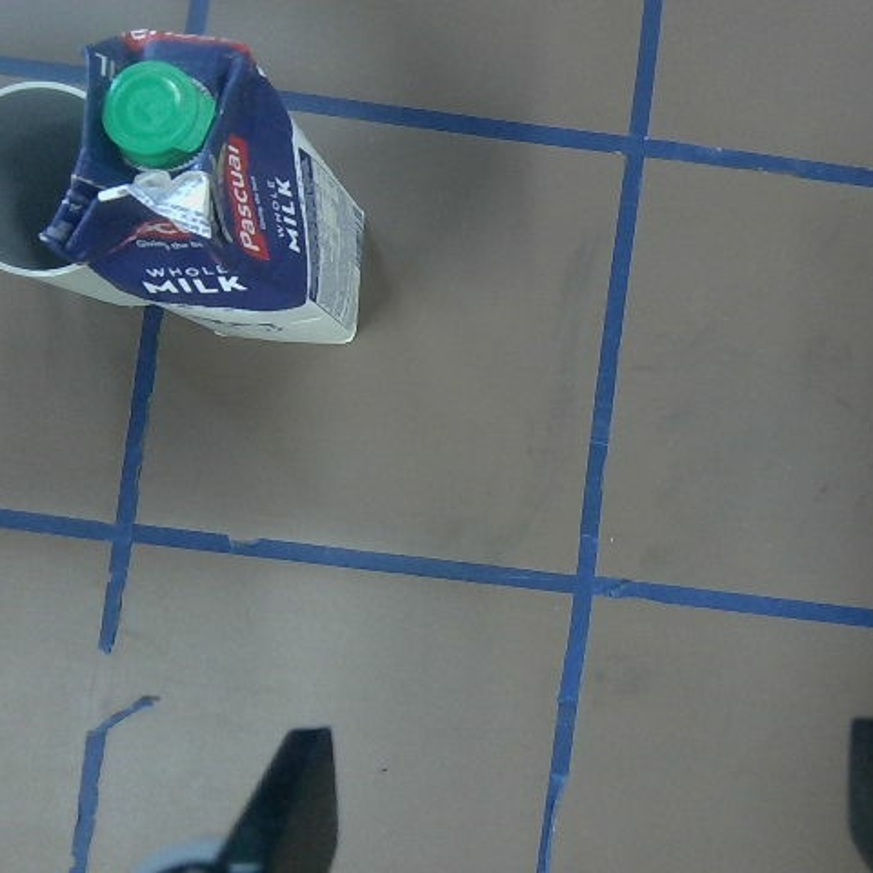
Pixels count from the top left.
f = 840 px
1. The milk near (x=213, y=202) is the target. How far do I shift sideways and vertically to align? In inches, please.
left: 4.3 inches, up: 4.8 inches
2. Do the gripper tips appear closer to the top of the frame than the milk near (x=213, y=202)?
no
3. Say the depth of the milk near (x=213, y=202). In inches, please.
10.2 inches
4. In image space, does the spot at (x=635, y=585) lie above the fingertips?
yes
